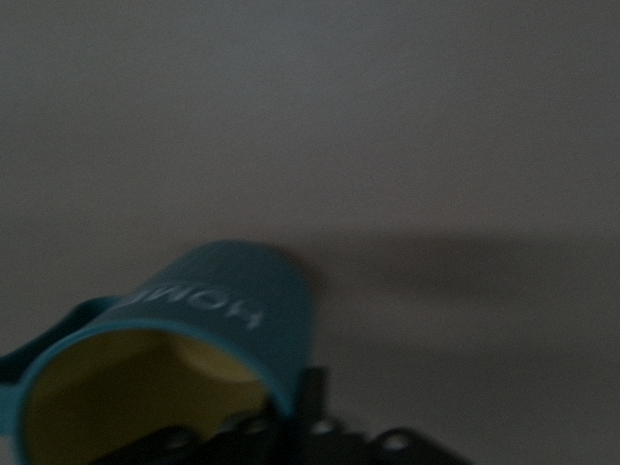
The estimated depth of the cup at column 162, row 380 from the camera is 20.2 cm.
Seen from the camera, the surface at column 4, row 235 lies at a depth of 24.3 cm.
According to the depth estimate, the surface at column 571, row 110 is 19.0 cm from the camera.
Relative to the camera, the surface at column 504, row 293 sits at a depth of 20.9 cm.
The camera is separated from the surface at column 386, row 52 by 19.8 cm.
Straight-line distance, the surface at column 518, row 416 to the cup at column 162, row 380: 17.4 cm.
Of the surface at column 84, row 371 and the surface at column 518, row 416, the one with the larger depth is the surface at column 518, row 416.
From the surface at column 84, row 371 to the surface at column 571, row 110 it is 22.3 cm.
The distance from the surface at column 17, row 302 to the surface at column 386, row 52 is 23.4 cm.
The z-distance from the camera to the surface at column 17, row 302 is 24.9 cm.
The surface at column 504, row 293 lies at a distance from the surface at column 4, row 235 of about 26.0 cm.
